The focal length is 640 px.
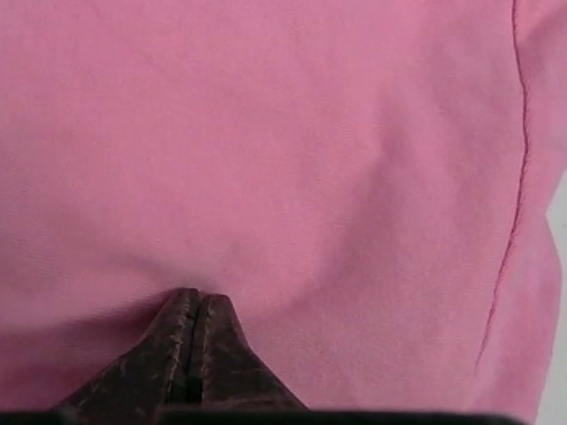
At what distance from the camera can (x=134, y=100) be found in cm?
14.2

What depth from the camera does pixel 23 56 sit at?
129mm

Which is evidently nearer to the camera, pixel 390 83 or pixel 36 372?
pixel 36 372

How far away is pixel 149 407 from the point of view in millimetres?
79

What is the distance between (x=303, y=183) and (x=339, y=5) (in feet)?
0.162

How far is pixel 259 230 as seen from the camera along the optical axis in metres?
0.155

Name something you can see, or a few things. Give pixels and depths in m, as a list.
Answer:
- pink cloth (173,83): 0.147 m

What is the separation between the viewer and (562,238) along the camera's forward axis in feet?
0.719

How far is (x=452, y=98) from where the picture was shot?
0.187 m

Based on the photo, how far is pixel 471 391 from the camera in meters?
0.182

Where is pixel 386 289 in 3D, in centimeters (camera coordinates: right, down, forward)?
(2.6, 2.0, 16.8)

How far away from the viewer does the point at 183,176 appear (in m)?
0.146

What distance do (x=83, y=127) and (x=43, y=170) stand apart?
13 millimetres

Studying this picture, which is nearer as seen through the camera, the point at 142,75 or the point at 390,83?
the point at 142,75

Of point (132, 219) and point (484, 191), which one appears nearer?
point (132, 219)

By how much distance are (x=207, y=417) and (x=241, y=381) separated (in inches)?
2.26

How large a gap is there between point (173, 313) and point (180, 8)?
0.072 m

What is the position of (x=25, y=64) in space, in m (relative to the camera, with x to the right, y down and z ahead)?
(-0.053, -0.031, 0.129)
